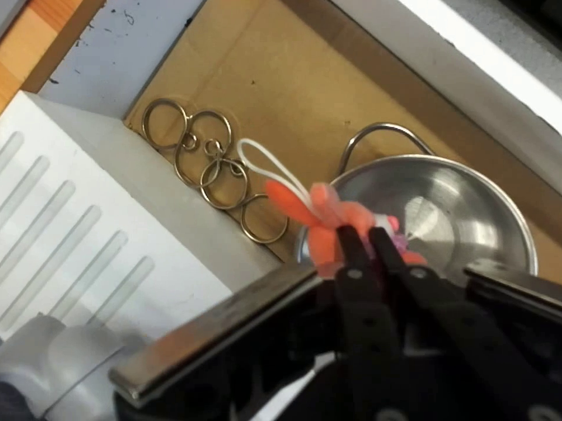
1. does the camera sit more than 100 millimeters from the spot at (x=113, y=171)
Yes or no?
yes
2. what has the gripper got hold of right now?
it's holding a small pink and orange soft-looking toy with a white loop.
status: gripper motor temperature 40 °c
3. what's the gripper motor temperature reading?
40 °c
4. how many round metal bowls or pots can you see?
one
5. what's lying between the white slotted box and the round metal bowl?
a bunch of metal rings
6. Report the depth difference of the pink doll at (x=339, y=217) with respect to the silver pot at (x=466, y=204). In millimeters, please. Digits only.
-61
